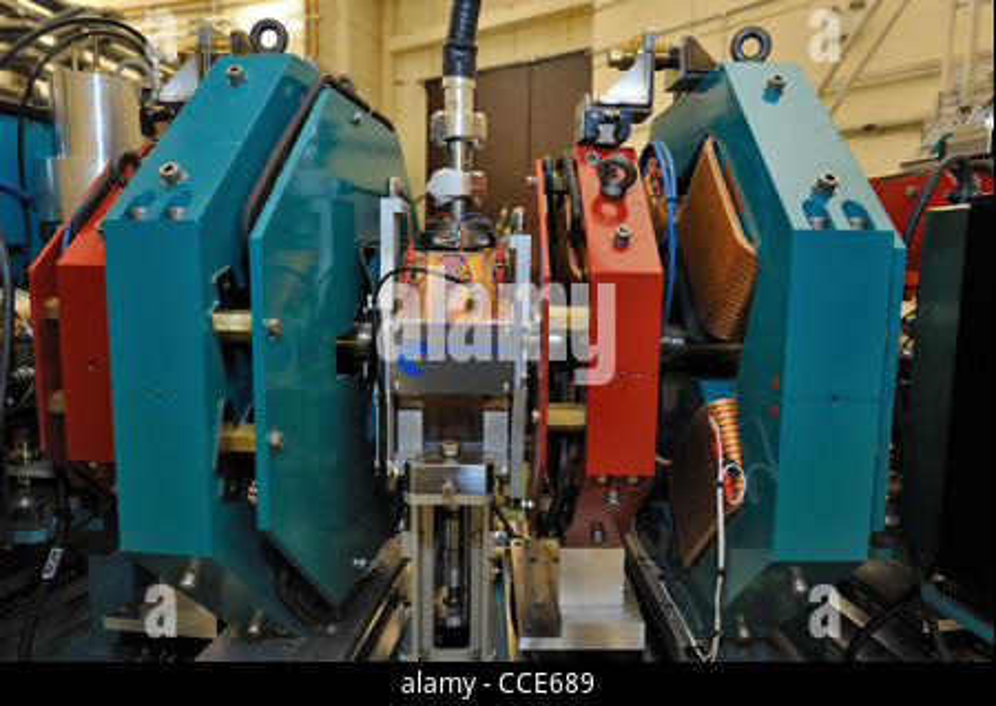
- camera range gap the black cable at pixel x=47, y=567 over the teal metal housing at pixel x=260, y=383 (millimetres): 207
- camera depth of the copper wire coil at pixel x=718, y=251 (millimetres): 924
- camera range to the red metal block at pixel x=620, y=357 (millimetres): 854
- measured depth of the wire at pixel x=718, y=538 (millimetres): 883
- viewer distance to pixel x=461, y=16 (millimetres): 996
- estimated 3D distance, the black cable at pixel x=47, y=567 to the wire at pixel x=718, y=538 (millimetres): 894
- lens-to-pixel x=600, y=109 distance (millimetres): 1022
